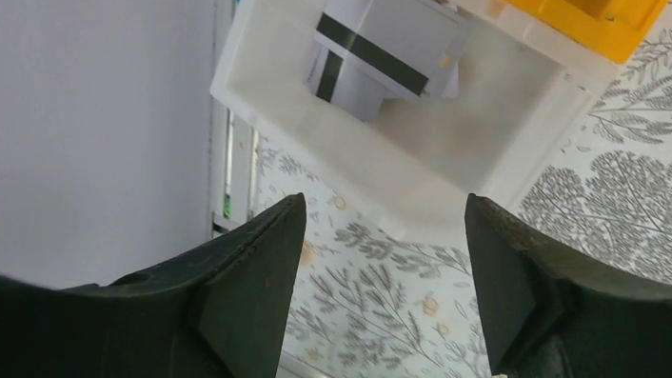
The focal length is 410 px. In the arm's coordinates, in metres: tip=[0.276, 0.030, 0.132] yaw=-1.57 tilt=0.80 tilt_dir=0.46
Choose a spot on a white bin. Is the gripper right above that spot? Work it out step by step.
White bin: pixel (471, 144)
Spot straight below the gripper: (470, 152)
Error right in the picture ≈ 0.001 m
Error up in the picture ≈ 0.006 m
Picture right, in the arm's axes = (cos(yaw), sin(yaw)) = (cos(-1.57), sin(-1.57)) = (0.001, -1.000)
Picture up, in the arm's axes = (-sin(yaw), cos(yaw)) = (1.000, 0.001)
Move = error right × picture right + error up × picture up = 0.001 × (0.001, -1.000) + 0.006 × (1.000, 0.001) = (0.006, -0.001) m
Target = tip + move = (0.276, 0.030) + (0.006, -0.001) = (0.282, 0.029) m
Distance to move = √(0.006² + (-0.001)²) = 0.006 m
Lined up (within 0.02 m)? 0.006 < 0.02, so yes
